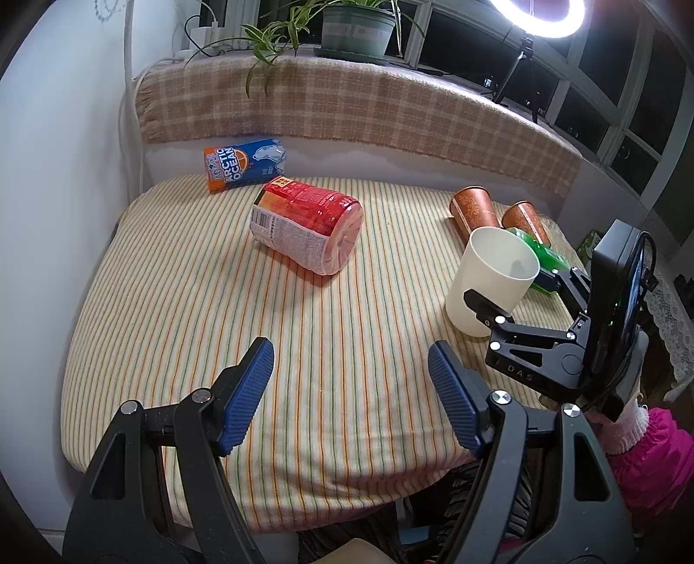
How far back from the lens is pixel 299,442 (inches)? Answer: 6.7 inches
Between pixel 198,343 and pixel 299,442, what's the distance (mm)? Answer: 122 millimeters
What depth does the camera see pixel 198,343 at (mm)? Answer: 207 millimeters
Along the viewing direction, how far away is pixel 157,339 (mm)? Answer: 199 millimeters
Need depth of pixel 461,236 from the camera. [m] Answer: 0.379 meters
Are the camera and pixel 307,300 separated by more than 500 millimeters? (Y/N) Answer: N
